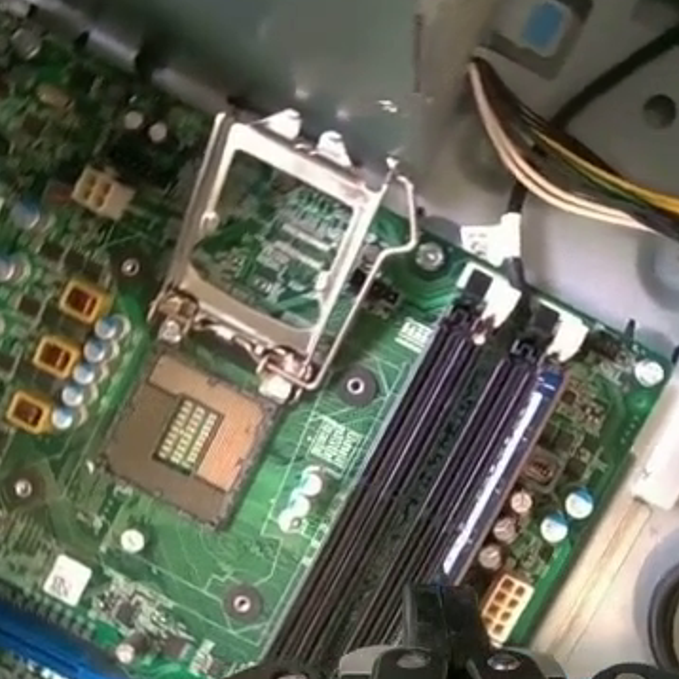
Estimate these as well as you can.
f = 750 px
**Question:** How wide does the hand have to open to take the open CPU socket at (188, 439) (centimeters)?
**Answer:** 4.2 cm.

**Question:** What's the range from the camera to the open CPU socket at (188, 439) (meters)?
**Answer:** 0.224 m.

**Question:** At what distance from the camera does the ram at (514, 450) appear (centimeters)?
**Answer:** 20.1 cm.

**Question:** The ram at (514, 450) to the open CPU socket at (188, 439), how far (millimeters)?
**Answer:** 96 mm.

